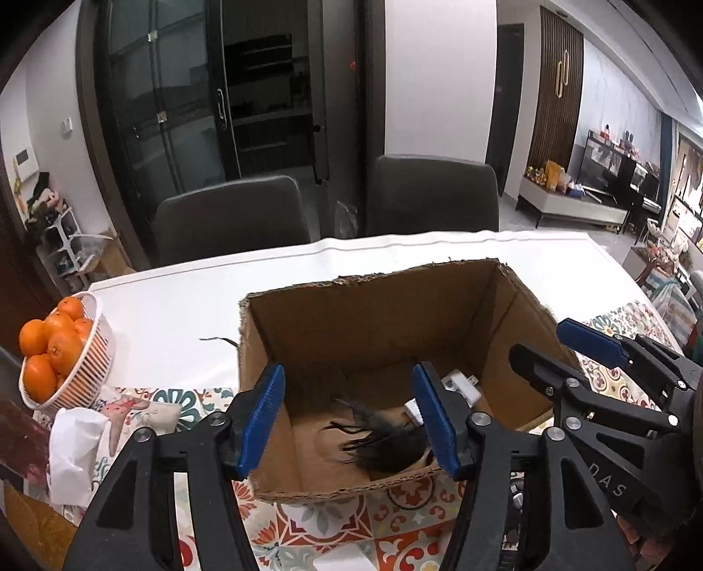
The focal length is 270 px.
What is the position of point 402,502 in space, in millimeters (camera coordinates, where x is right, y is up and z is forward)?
(52, -198, 205)

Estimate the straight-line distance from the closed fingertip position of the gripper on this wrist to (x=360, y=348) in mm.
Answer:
141

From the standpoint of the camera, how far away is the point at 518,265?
461 mm

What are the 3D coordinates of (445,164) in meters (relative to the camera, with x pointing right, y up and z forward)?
(0.260, 0.358, 0.625)

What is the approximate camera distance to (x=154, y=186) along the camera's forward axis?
1120 millimetres

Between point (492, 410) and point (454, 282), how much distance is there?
0.157 meters

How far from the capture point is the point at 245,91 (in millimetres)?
2146

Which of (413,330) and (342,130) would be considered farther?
(342,130)

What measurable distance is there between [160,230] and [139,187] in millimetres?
1056

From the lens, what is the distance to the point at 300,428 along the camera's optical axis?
0.844 feet

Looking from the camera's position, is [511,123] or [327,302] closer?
[327,302]

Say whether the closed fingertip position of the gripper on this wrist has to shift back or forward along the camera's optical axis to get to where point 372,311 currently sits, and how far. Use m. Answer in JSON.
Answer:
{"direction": "forward", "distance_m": 0.103}

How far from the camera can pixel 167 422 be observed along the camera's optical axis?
23.0 cm

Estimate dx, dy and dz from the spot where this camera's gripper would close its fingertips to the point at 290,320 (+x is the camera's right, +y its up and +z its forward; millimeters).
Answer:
(-48, 17, 90)

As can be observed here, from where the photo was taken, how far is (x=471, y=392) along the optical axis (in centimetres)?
24.7

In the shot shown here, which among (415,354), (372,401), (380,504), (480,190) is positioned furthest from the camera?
(480,190)

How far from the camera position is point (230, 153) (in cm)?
110.1

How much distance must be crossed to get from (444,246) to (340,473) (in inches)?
17.13

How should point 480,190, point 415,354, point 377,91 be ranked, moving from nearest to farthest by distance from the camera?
1. point 415,354
2. point 480,190
3. point 377,91

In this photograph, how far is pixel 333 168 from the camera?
139.6 centimetres

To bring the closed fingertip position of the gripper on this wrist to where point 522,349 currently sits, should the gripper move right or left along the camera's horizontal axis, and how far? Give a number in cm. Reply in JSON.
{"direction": "right", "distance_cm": 9.4}

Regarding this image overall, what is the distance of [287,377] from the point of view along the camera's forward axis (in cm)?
28.1

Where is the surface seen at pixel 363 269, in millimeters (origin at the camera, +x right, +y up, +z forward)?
(25, 50, 456)

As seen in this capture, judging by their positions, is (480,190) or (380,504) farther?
(480,190)

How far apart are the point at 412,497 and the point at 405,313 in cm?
18.6

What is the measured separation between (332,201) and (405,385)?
1.435 meters

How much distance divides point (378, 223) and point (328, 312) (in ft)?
1.701
